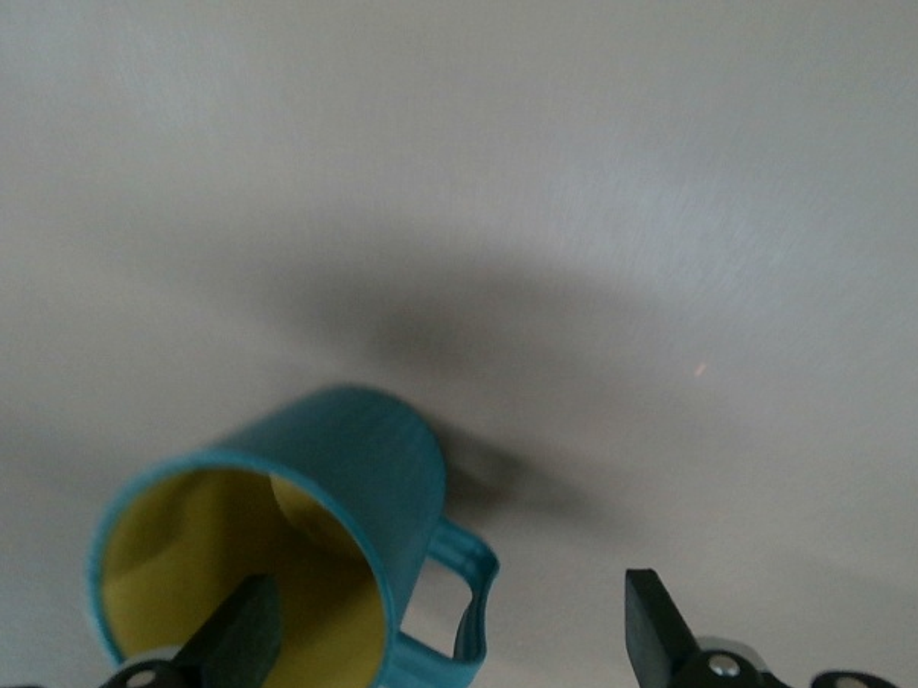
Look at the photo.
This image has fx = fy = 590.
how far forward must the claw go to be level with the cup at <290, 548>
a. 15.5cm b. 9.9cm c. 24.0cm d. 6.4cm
d.
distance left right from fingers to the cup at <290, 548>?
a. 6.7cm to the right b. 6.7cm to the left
b.
